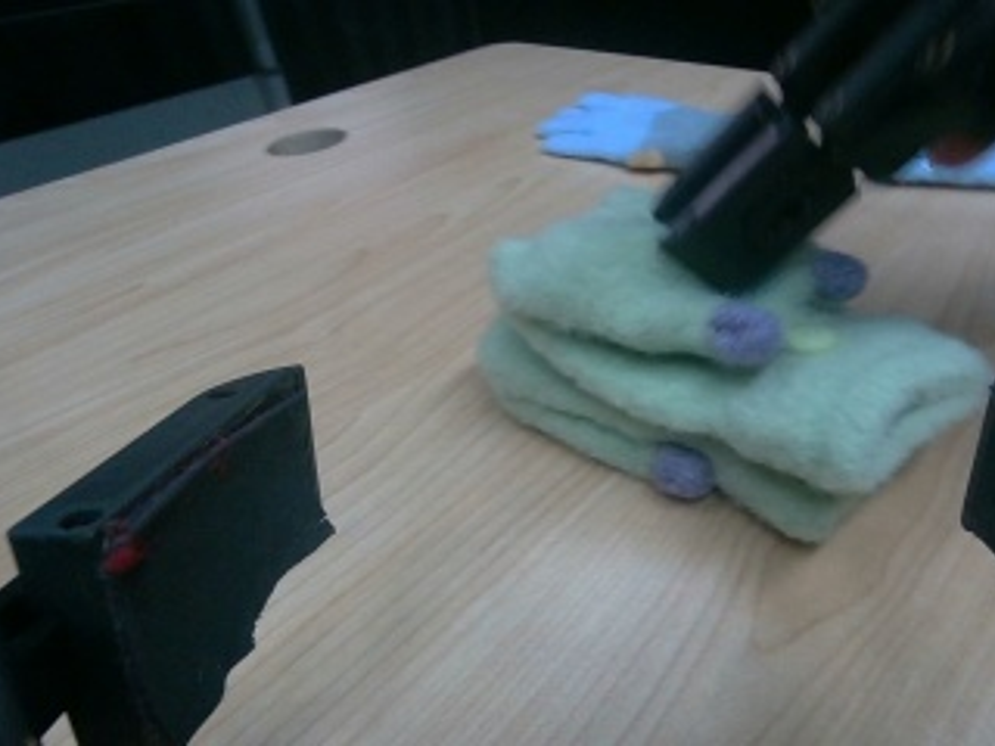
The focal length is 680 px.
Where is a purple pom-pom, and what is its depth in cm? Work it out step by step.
Pixel: (682, 464)
Edge pixels: (654, 472), (713, 472)
Size in the image = 713 − 654 = 59 px
Physical size ≈ 1.4 cm
Depth = focal length × physical size ÷ size in the image = 680 × 1.4 ÷ 59 = 16.1 cm
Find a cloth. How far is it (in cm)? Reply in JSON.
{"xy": [782, 414], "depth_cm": 14.5}
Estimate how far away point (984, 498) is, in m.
0.087
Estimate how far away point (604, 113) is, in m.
0.384
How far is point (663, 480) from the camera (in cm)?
16.5
